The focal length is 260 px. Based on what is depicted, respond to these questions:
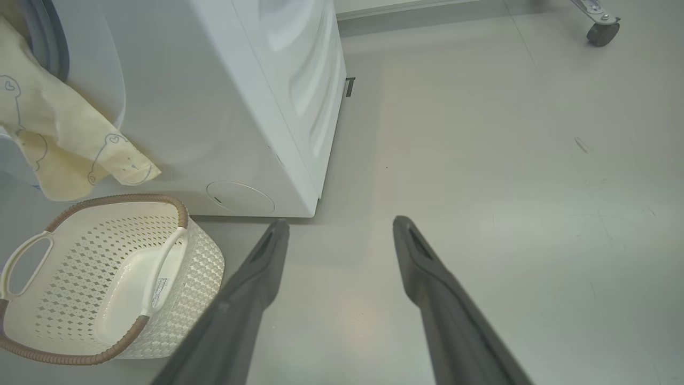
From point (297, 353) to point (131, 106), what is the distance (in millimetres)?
371

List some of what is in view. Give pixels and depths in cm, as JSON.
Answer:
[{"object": "washing machine", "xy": [240, 107], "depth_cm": 26.5}]

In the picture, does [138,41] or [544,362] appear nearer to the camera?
[138,41]

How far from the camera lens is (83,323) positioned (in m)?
0.432

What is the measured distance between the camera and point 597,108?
497 mm

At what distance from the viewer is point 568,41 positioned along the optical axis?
0.624 m

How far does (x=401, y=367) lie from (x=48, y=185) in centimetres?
54.5

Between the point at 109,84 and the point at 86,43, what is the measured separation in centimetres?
4.7

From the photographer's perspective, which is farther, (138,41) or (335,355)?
(335,355)

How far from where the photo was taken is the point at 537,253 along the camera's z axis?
37.5 centimetres

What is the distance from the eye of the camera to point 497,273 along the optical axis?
37.1cm

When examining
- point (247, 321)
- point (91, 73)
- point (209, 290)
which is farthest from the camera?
point (209, 290)

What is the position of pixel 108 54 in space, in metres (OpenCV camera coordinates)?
(-0.218, -0.130, 0.238)

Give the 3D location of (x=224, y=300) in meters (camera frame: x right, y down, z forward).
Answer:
(-0.031, 0.029, 0.070)

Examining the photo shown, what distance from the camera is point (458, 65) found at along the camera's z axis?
0.651 metres

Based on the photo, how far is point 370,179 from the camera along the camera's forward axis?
0.509m

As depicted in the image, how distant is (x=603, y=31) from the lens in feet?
1.855

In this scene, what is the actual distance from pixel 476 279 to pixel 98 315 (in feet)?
2.101
